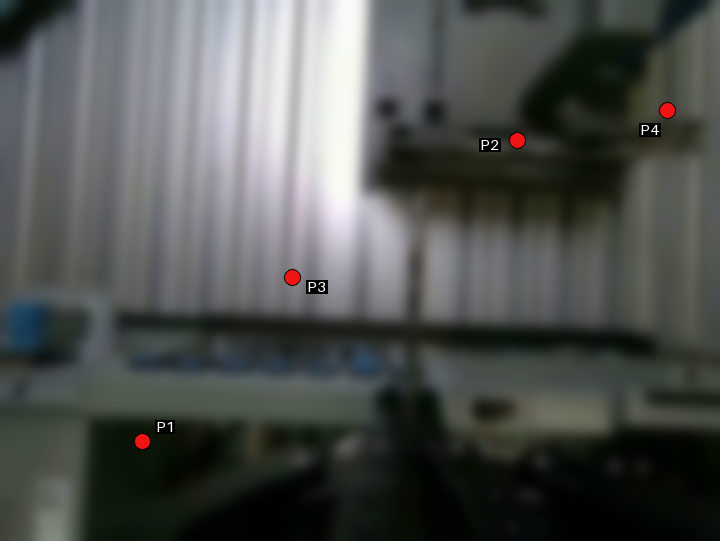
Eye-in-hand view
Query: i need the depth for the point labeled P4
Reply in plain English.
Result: The camera is separated from the point labeled P4 by 15.0 in.
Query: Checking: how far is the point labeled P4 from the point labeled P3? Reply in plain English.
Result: Measured in 3D, the distance from the point labeled P4 to the point labeled P3 is 12.8 in.
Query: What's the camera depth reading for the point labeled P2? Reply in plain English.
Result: The point labeled P2 has a depth from the camera of 11.7 in.
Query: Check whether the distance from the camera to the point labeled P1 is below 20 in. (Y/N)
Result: Y
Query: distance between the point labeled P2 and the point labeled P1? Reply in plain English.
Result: The straight-line distance between the point labeled P2 and the point labeled P1 is 10.9 in.
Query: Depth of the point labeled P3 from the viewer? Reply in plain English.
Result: The scene depth at the point labeled P3 is 14.7 in.
